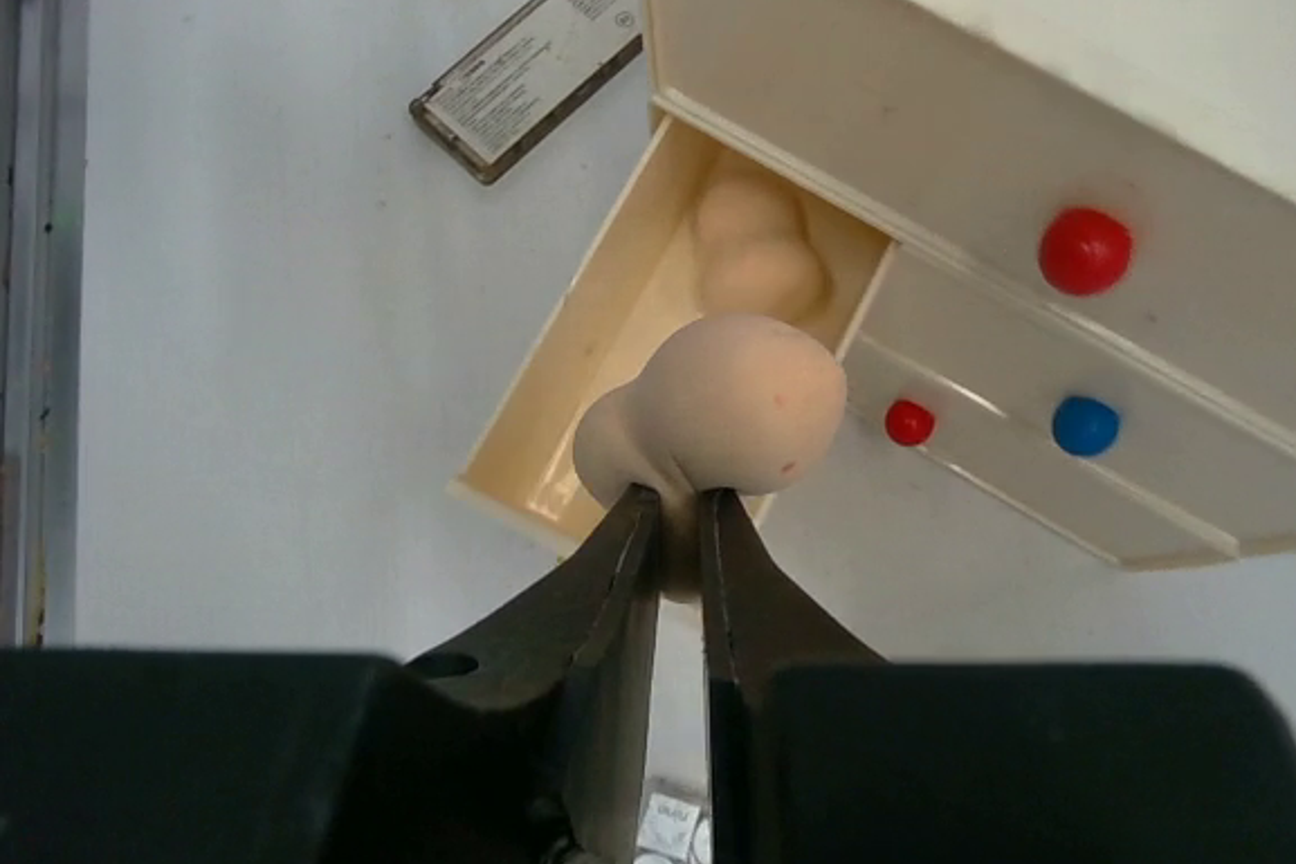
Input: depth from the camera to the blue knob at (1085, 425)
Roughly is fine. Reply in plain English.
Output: The depth of the blue knob at (1085, 425) is 254 mm.
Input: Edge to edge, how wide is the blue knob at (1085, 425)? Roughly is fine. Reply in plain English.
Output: The real-world width of the blue knob at (1085, 425) is close to 18 mm.
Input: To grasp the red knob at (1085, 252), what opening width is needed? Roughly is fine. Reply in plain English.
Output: The red knob at (1085, 252) has a width of 18 mm.
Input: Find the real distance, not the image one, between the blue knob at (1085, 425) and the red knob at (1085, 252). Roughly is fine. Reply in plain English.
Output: The direct distance between the blue knob at (1085, 425) and the red knob at (1085, 252) works out to 88 mm.
